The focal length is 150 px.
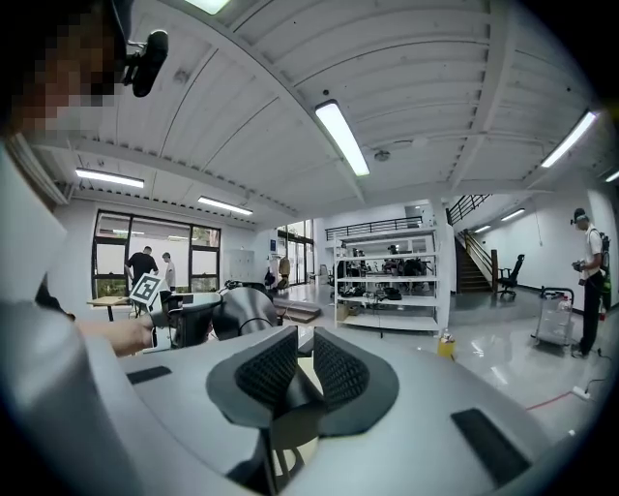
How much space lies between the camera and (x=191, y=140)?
1352mm

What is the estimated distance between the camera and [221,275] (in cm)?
447.8

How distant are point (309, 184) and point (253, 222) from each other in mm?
3063

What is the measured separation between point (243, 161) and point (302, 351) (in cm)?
257.4

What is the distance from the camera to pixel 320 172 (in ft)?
7.958

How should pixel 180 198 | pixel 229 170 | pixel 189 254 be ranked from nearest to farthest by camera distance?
pixel 229 170 < pixel 180 198 < pixel 189 254

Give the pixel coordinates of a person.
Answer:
[588,282]

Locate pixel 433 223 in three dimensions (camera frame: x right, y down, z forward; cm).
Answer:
(235.7, -56.3, 217.4)

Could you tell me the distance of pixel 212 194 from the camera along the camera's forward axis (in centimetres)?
287.7

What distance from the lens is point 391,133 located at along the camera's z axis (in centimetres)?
142.5

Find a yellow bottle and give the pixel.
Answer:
(446,344)

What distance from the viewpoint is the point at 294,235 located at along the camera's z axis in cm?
644.6

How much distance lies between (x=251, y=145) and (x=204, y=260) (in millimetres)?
3804

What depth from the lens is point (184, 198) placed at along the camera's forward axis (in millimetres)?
2804

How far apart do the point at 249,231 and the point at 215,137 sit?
12.888 ft

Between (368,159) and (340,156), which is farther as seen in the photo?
(368,159)

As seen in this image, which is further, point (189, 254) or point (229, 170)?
point (189, 254)

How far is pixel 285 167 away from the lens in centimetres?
223.7

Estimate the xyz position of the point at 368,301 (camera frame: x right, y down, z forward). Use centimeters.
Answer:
(116.5, 90.3, 256.5)
